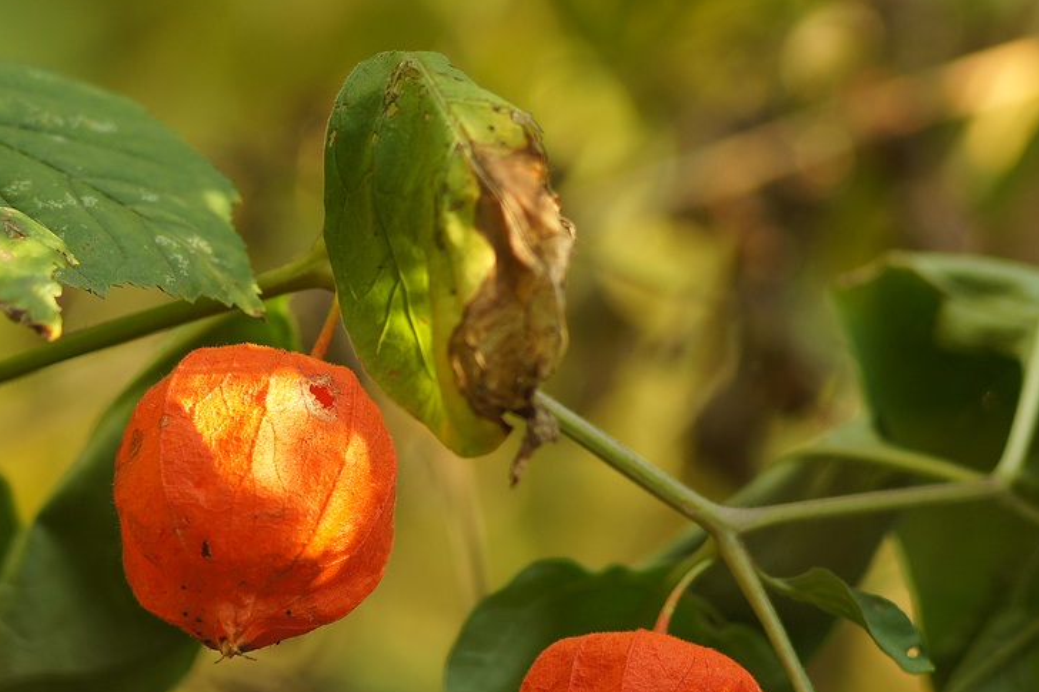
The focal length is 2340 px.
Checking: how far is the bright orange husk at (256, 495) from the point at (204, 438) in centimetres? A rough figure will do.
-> 1 centimetre
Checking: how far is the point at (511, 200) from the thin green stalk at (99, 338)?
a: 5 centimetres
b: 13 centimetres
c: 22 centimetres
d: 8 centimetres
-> d
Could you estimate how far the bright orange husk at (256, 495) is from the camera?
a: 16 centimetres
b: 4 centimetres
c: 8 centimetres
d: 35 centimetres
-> d
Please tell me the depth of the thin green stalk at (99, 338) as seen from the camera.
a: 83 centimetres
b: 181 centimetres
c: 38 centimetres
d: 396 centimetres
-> c
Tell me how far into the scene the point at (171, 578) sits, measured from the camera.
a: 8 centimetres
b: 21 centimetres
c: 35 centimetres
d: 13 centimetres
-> c
